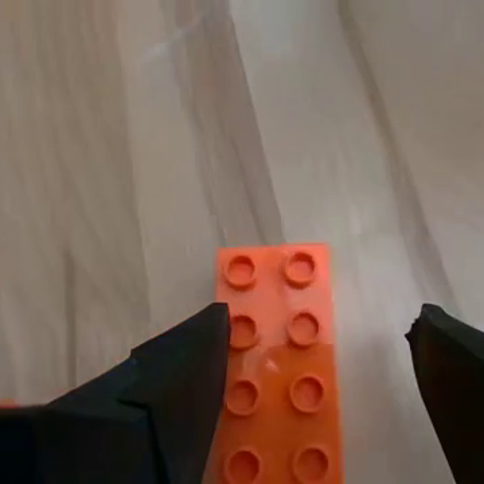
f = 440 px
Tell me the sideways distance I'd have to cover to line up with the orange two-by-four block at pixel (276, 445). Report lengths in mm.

Maybe 12 mm to the left.

